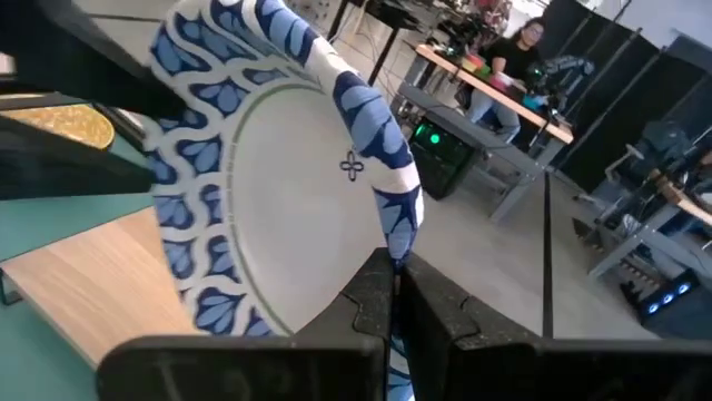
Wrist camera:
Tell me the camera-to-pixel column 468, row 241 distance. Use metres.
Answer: 2.42
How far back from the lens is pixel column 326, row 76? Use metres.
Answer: 0.10
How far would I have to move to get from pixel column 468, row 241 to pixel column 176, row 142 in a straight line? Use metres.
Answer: 2.40
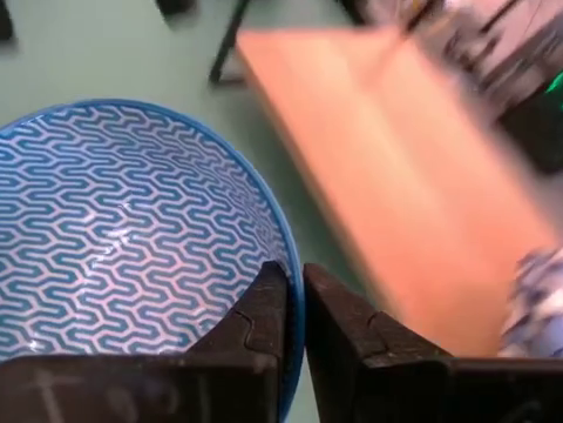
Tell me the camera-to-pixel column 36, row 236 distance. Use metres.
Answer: 0.12
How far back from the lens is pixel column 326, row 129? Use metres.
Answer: 0.26
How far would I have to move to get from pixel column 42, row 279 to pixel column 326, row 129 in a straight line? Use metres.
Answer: 0.19
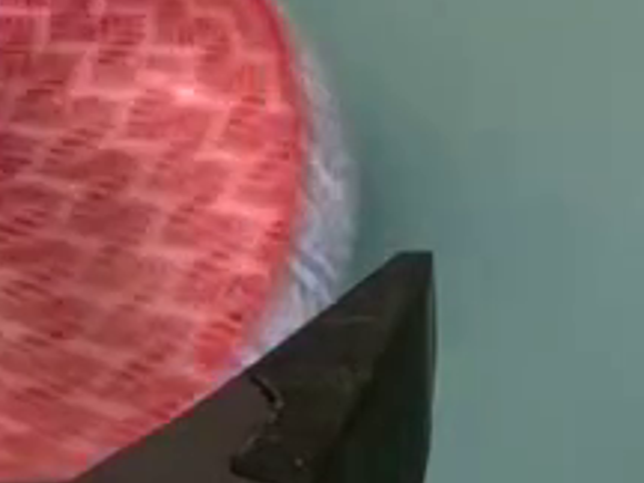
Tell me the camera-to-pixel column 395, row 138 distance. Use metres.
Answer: 0.24
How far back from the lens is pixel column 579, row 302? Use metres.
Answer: 0.22
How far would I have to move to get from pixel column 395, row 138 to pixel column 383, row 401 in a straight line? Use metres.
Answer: 0.17
